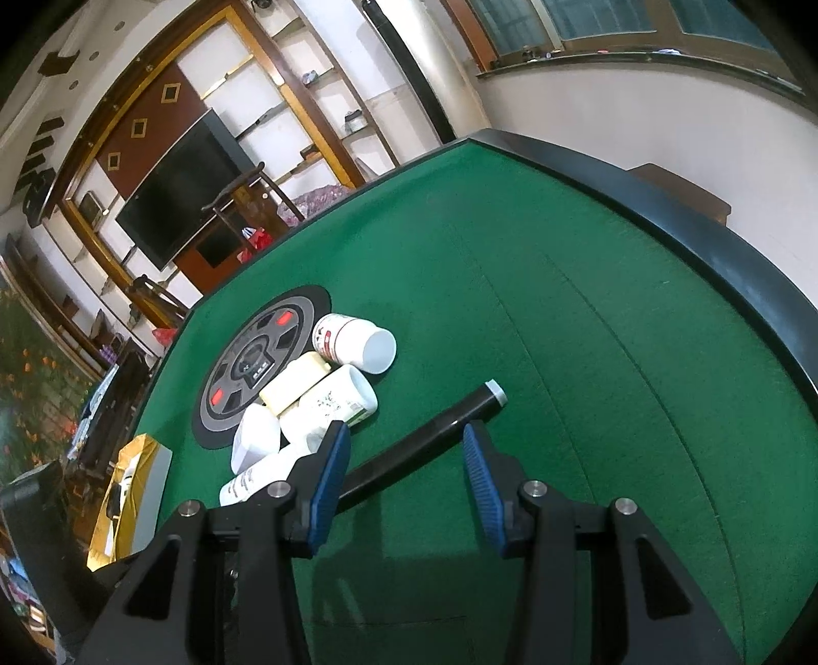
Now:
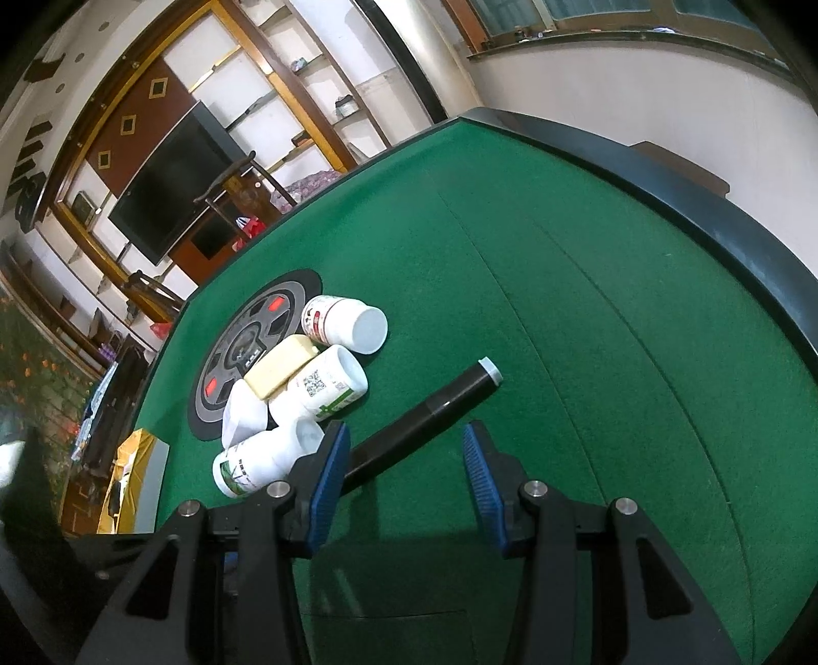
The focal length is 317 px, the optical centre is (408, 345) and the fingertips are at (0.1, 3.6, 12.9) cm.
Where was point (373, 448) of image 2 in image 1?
[380, 463]
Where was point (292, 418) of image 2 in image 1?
[302, 434]
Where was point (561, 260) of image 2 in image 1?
[563, 285]
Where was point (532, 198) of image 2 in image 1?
[536, 224]
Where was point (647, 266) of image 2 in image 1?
[644, 292]
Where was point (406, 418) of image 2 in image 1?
[414, 436]
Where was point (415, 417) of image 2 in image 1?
[423, 434]
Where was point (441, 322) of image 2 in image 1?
[448, 344]
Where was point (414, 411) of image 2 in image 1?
[423, 428]
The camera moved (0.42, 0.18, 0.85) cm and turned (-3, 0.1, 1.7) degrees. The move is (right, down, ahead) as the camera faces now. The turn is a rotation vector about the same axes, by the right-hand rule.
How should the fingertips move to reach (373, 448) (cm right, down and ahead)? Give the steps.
Same point in image 1: (380, 463)
Lens distortion: small
Without the rotation = (380, 463) rotated by (3, -0.1, -1.7) degrees = (383, 445)
Disparity in x = 383 - 373 = 10 px
Pixels from centre = 383 - 408 = -25 px
Depth = (focal length * move right - pixels from centre * move ahead) / disparity = (317 * 0.42 - (-25) * 0.85) / 10 = (133.14 - (-21.25)) / 10 = 154.39 / 10 = 15.4 cm
Right of the camera ≈ -1.8 cm
Down from the camera ≈ 5.2 cm
Offset = (right, down, depth) - fingertips = (-1.8, 5.2, 15.4) - (0.1, 3.6, 12.9) = (-1.9, 1.6, 2.5) cm
If I closed now, would that point be between the fingertips? no
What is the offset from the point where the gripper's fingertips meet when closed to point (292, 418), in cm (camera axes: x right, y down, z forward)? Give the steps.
Same point in image 1: (302, 434)
Lens distortion: too large to triangulate
Depth ≈ 16.8 cm
Right of the camera ≈ -6.6 cm
Down from the camera ≈ 4.1 cm
Offset = (right, down, depth) - fingertips = (-6.6, 4.1, 16.8) - (0.1, 3.6, 12.9) = (-6.7, 0.5, 3.9) cm
If I closed now, would that point be between the fingertips? no
